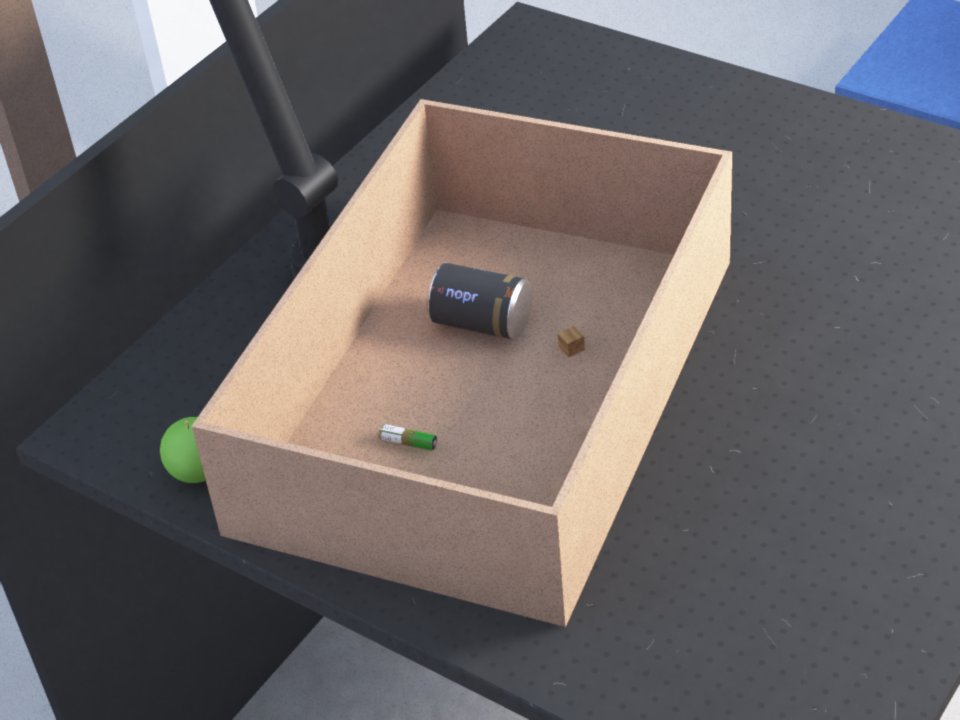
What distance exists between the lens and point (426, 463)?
200.9 centimetres

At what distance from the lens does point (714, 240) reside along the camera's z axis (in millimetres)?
2117

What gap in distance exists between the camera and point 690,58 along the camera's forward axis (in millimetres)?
2555

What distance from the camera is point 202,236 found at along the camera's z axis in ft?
7.961

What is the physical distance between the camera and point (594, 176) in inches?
86.71

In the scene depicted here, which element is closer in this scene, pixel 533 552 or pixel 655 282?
pixel 533 552

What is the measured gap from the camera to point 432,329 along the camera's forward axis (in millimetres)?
2172

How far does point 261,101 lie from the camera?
6.885 ft

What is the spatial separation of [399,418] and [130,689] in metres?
0.836

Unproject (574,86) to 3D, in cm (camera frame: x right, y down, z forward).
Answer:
(13.3, -38.5, 252.7)

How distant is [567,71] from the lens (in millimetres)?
2555

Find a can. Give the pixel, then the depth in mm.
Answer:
(479, 300), 2108 mm

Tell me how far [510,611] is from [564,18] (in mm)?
1117

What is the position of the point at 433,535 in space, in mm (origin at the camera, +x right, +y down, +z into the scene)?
(-47, 177, 1810)

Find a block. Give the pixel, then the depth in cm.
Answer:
[571, 341], 210.4 cm

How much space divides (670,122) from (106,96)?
2.193m

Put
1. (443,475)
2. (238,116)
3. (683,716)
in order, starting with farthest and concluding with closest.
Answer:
(238,116)
(443,475)
(683,716)

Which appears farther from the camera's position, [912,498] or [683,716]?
[912,498]

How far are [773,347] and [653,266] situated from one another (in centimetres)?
20.3
